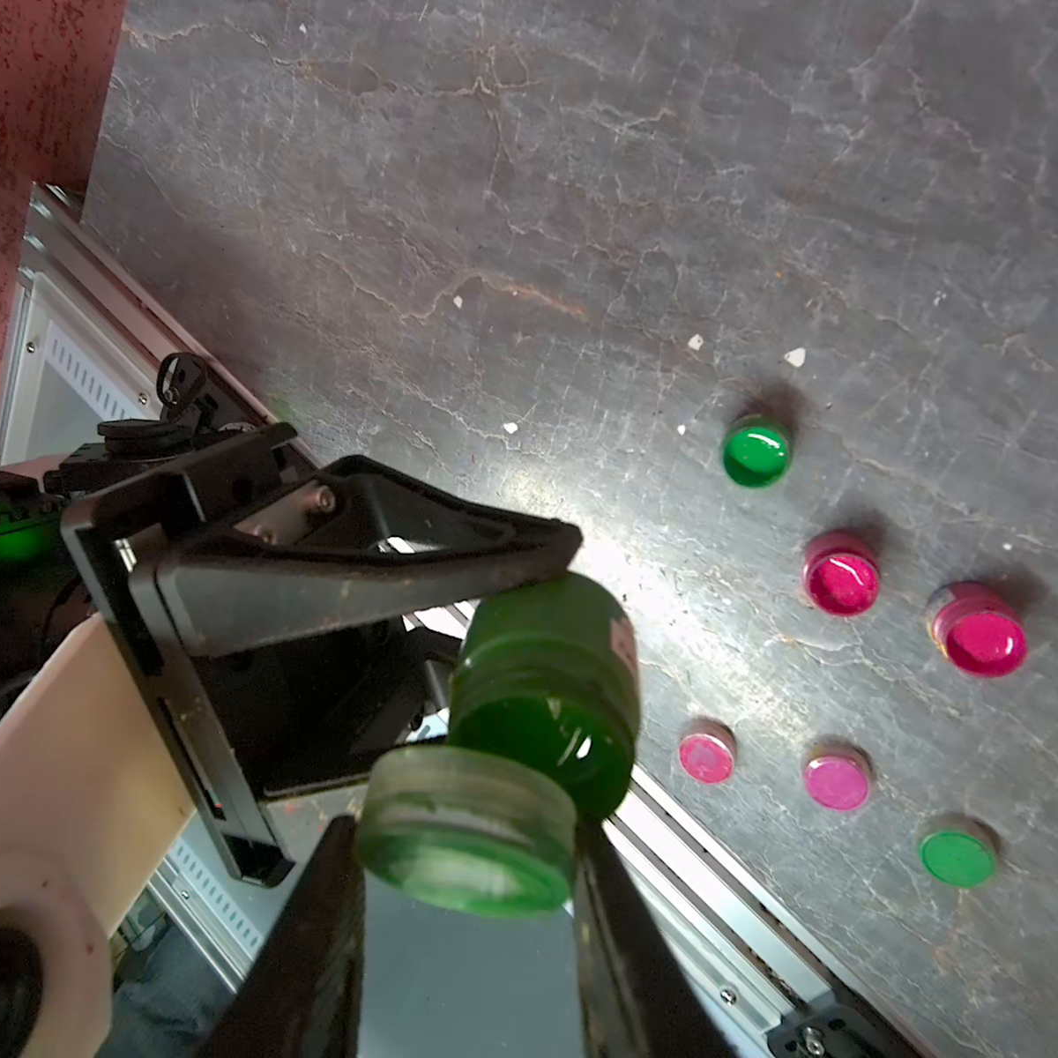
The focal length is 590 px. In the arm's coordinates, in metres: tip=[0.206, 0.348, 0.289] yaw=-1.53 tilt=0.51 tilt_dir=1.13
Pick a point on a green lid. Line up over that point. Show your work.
Green lid: pixel (458, 819)
Where the gripper would land: (473, 856)
Error right in the image ≈ 0.004 m
Error up in the image ≈ 0.015 m
Image right, in the arm's axes = (cos(yaw), sin(yaw)) = (cos(-1.53), sin(-1.53)) = (0.041, -0.999)
Image up, in the arm's axes = (-sin(yaw), cos(yaw)) = (0.999, 0.041)
Move = error right · image right + error up · image up = 0.004 · (0.041, -0.999) + 0.015 · (0.999, 0.041) = (0.015, -0.003) m
New position = tip + move = (0.206, 0.348) + (0.015, -0.003) = (0.221, 0.345) m
Distance to move = √(0.015² + (-0.003)²) = 0.015 m
Lined up before moving (within 0.02 m)? 0.015 < 0.02, so yes
